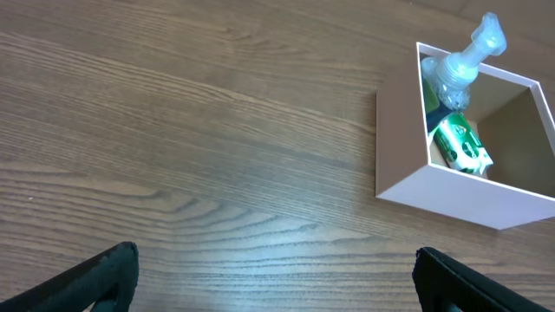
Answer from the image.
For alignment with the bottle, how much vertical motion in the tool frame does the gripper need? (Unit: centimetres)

Up: 1.8 centimetres

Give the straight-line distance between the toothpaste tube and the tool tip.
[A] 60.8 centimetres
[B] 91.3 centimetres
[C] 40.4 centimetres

C

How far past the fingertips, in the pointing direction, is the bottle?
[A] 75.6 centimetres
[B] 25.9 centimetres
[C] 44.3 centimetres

B

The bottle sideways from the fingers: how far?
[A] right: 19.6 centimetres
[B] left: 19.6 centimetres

A

